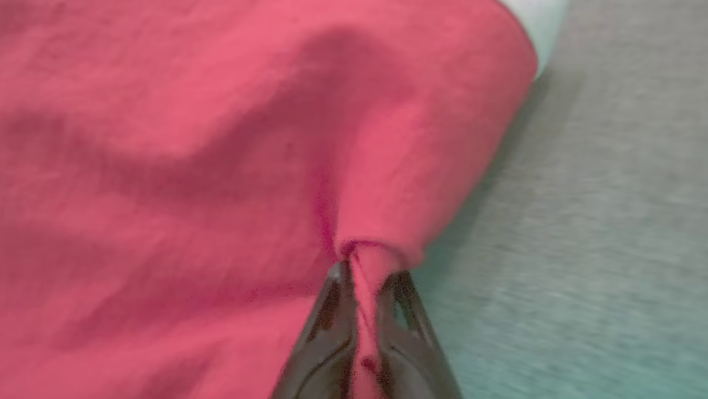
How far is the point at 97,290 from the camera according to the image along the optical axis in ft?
0.30

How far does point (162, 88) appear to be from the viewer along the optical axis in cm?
10.7

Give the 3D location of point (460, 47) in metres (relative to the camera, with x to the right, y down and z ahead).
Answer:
(0.023, -0.033, 0.102)

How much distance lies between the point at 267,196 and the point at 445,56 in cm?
4.9

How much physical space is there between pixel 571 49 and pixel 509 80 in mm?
42

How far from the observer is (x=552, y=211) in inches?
4.11

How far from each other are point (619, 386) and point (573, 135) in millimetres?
62

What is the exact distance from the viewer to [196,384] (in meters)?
0.08

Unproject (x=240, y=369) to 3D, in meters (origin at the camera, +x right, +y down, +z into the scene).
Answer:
(-0.022, 0.032, 0.083)

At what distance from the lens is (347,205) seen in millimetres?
93

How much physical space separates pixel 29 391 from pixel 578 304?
0.365 ft

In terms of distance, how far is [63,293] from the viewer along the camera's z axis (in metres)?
0.10

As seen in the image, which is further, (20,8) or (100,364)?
(20,8)

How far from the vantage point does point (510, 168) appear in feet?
0.38

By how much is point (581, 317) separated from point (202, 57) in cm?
10.3

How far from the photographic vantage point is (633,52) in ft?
0.41

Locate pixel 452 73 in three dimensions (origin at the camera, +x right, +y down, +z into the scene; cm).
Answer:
(2.1, -2.7, 9.9)

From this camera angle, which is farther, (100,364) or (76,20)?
(76,20)

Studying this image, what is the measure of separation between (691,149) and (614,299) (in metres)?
0.04

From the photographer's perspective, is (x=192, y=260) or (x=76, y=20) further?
(x=76, y=20)

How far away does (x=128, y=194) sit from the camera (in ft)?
0.33
